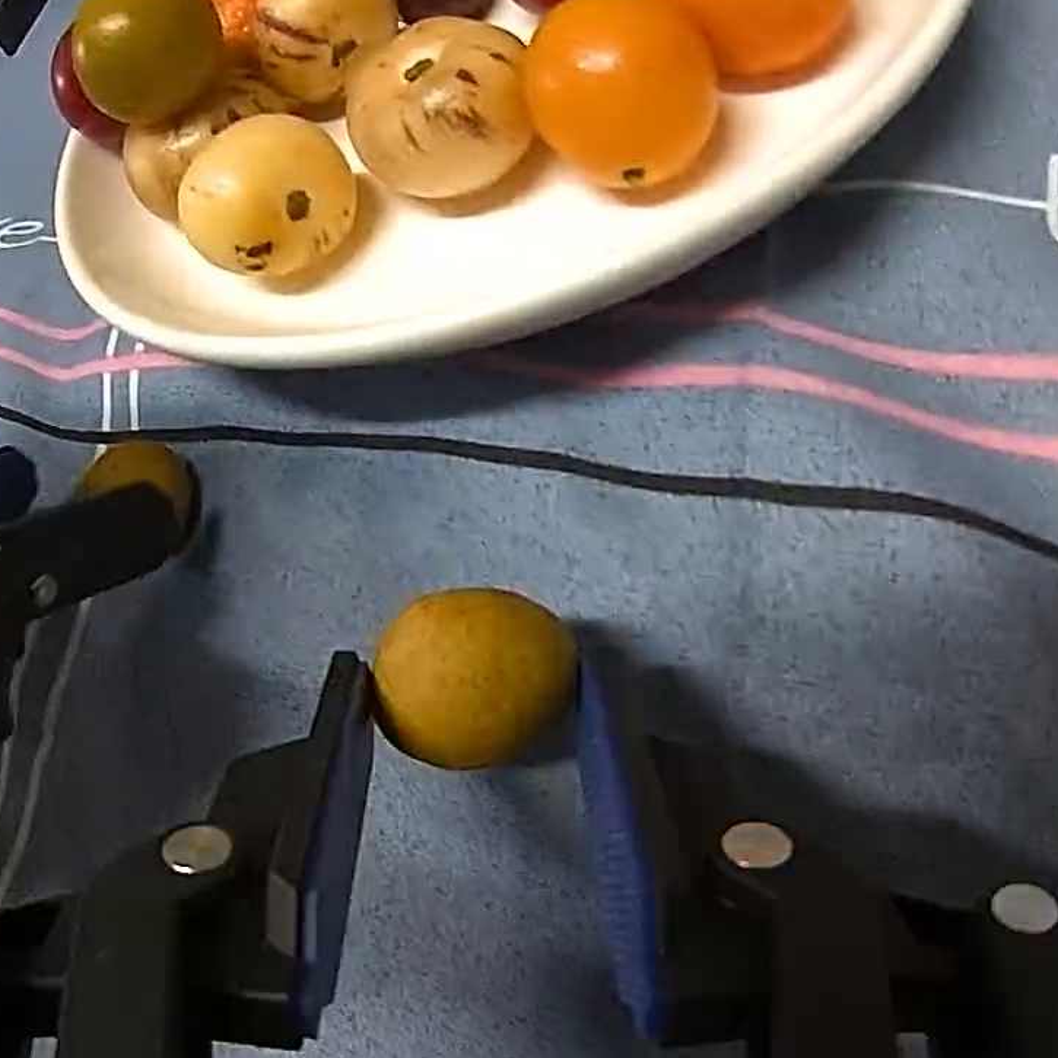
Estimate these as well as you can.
What would you say the width of the yellow-green fruit at pixel x=472, y=673 is? Use centimetres. Round it. 3 cm
From where the camera stands, is the yellow-green fruit at pixel x=472, y=673 or the white plate at pixel x=422, y=277 closer? The yellow-green fruit
Judging from the image, how far is the white plate at pixel x=422, y=277 from the yellow-green fruit at pixel x=472, y=673? Use centimetres. Round it. 10 cm
